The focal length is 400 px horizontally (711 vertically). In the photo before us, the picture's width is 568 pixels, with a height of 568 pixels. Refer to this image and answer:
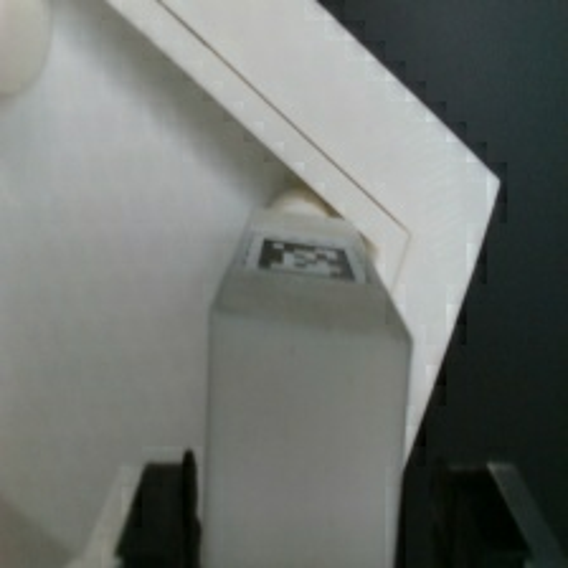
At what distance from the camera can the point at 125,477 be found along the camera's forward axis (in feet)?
0.25

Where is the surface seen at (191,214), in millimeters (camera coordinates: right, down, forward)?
(-35, -13, 145)

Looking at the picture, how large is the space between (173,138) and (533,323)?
0.14 meters

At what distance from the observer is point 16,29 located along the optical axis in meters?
0.13

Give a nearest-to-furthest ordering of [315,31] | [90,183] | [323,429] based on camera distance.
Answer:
[323,429] → [315,31] → [90,183]

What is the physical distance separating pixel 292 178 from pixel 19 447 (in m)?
0.12

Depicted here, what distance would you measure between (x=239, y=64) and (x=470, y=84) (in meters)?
0.09

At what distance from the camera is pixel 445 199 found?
0.12 metres

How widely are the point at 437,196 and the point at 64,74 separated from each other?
126 mm

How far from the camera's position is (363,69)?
116mm

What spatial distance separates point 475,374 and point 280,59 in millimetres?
104

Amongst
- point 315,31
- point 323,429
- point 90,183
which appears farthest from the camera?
point 90,183

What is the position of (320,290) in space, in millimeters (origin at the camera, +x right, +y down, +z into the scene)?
(6, 1, 73)

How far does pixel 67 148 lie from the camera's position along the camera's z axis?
14.2cm

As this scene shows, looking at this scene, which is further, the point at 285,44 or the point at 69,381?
the point at 69,381

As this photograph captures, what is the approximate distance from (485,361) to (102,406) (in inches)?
5.87

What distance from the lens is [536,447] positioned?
0.16 meters

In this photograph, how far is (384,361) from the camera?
61mm

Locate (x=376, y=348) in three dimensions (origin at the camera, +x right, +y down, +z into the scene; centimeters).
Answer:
(1.3, 0.6, 6.0)

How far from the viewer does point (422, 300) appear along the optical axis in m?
0.13

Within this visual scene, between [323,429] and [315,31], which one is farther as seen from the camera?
[315,31]

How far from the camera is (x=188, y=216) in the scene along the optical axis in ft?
0.47

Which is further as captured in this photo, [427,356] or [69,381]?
[69,381]
